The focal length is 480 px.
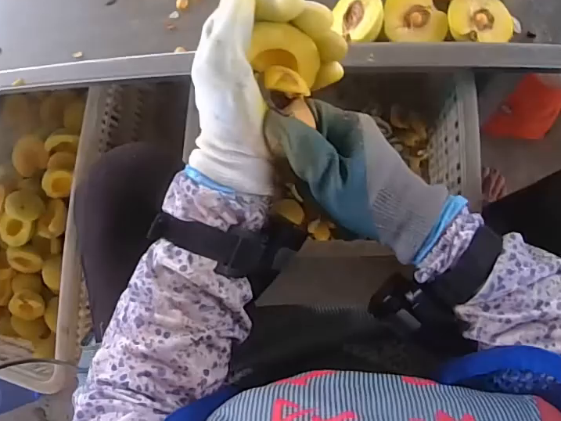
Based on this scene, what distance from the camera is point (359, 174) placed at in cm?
31.0

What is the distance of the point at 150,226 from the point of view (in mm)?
332

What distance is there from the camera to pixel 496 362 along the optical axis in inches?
11.88

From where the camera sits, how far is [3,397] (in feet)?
2.270

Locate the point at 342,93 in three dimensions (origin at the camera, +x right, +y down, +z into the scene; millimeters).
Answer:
(99, -180, 732)

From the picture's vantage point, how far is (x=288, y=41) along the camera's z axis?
29.7cm

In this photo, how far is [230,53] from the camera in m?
0.277

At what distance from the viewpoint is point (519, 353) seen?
0.286 meters

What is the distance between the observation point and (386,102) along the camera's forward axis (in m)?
0.762

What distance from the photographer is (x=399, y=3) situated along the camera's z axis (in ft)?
1.245
